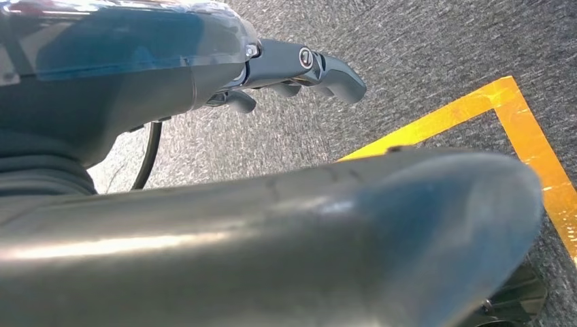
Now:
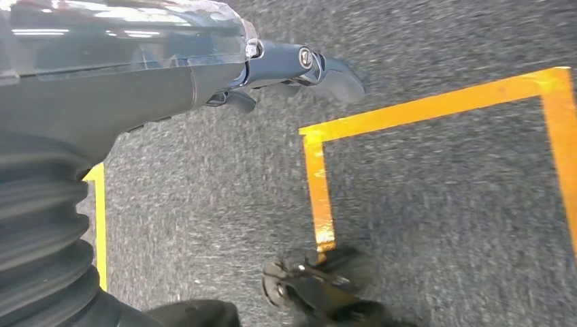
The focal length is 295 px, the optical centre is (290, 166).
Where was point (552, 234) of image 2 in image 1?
out of view
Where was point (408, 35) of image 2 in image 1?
[463, 13]
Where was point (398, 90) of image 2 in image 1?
[470, 72]
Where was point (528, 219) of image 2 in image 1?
out of view
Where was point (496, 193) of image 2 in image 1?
out of view
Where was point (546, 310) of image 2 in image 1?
out of view
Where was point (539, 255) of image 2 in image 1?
out of view
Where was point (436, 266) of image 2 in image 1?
out of view
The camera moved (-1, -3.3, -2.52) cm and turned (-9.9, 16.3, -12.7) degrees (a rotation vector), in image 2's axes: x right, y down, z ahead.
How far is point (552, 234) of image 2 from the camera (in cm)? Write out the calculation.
In image 1: out of view, so can't triangulate
Depth ≈ 35.2 cm
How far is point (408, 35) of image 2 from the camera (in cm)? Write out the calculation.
In image 1: (463, 13)
Lens distortion: small
Without the rotation = (463, 13) rotated by (9.9, -16.3, 12.7) degrees = (407, 1)
Parallax in y = 1 − 35 = -34 px
Pixels from centre = 1 − 166 = -165 px
Depth = (focal length × move down − pixels from centre × move ahead) ÷ parallax = (295 × (-3.3) − (-165) × (-2.52)) ÷ (-34) = (-973.5 − 415.8) ÷ (-34) = -1389.3 ÷ (-34) = 40.9 cm
